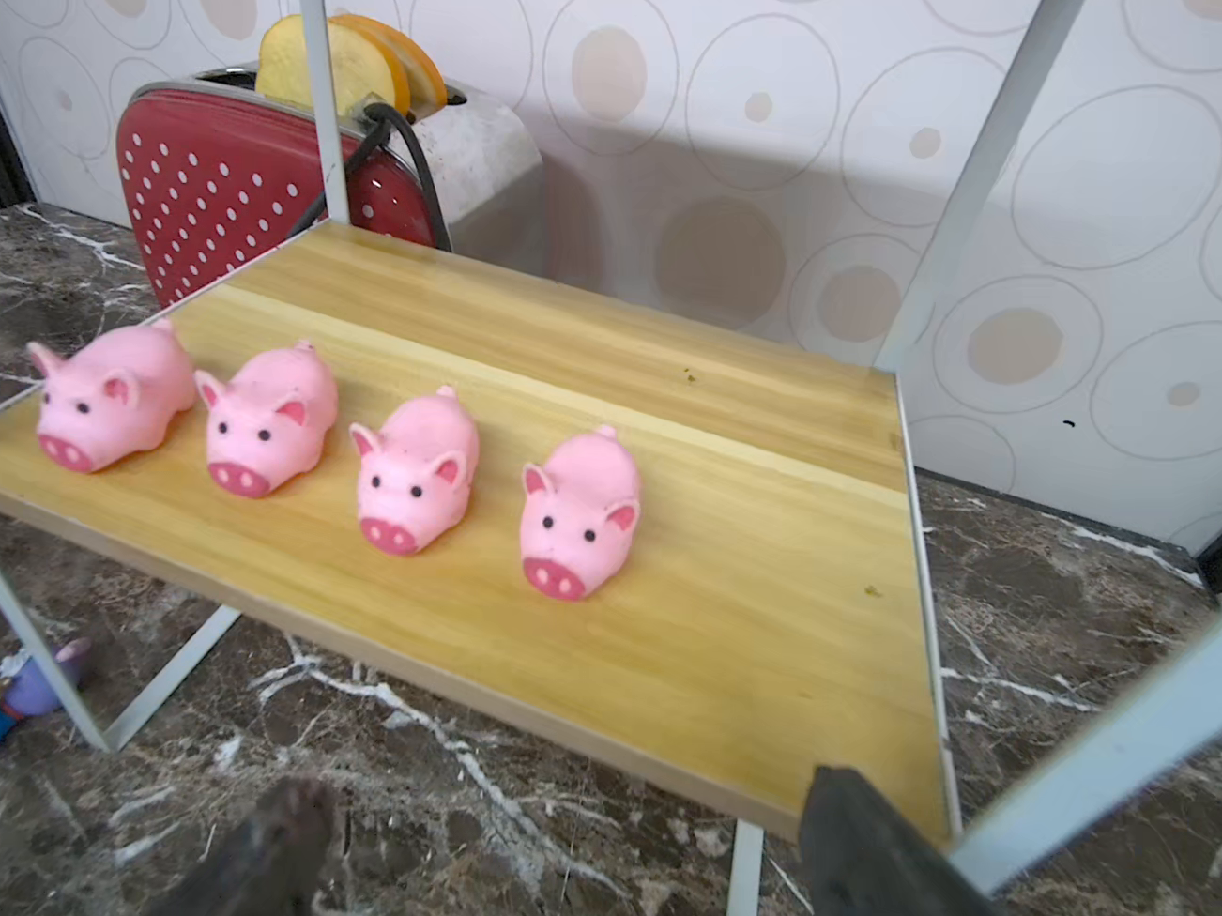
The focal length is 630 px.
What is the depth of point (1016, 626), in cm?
39.5
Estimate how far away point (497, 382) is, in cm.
24.4
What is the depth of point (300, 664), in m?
0.327
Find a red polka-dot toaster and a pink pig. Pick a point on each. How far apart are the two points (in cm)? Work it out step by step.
Red polka-dot toaster: at (218, 160), depth ~ 36.2 cm
Pink pig: at (418, 458), depth ~ 17.0 cm
Difference in the image plane ~ 22.4 cm
Depth difference = 36.2 - 17.0 = 19.2 cm
Distance = sqrt(difference in the image plane**2 + depth difference**2) = sqrt(22.4**2 + 19.2**2) = 29.5 cm
